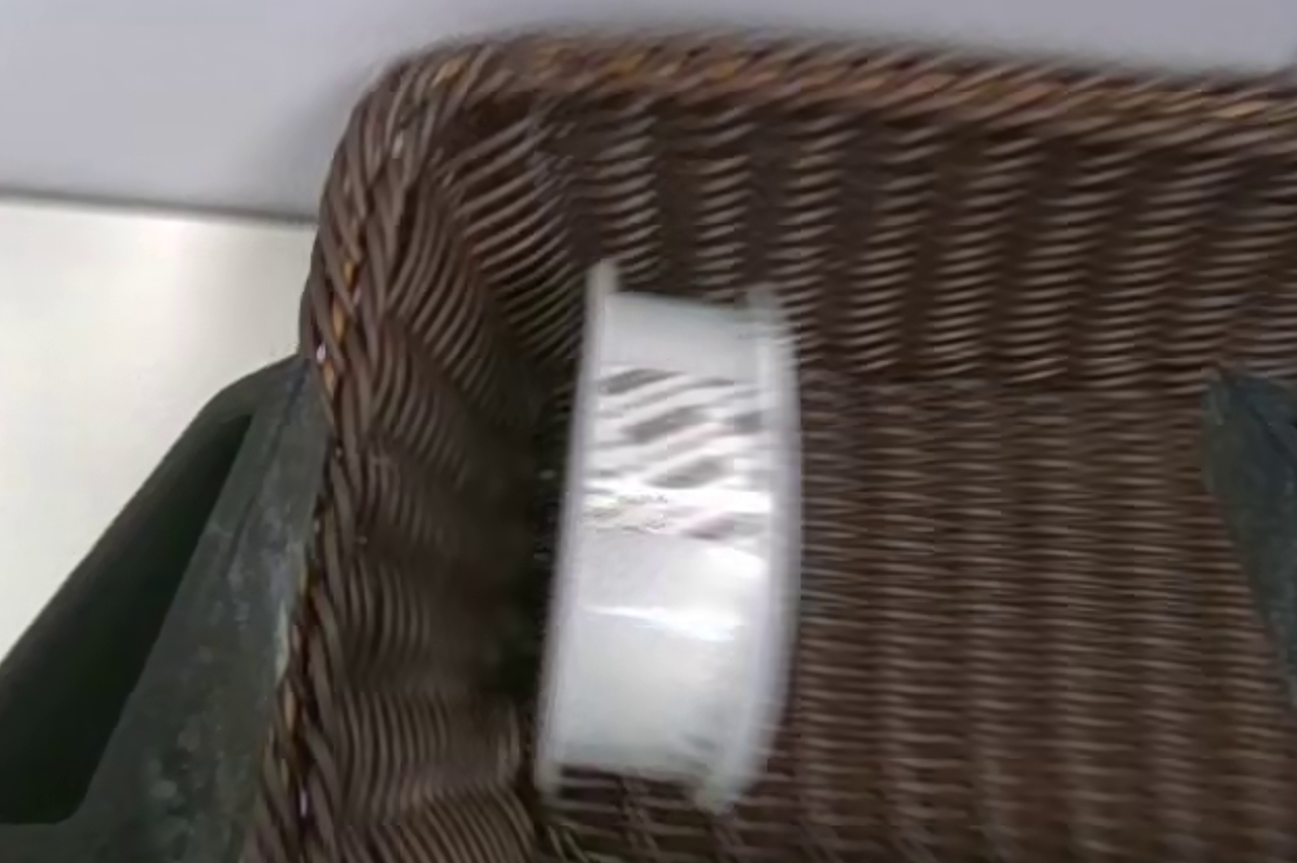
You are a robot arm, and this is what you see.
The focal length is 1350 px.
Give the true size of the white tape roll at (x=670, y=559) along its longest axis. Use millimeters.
I'd put the white tape roll at (x=670, y=559) at 93 mm.

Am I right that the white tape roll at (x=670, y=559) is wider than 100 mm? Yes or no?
No.

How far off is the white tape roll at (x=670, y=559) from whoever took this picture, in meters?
Maybe 0.237 m.

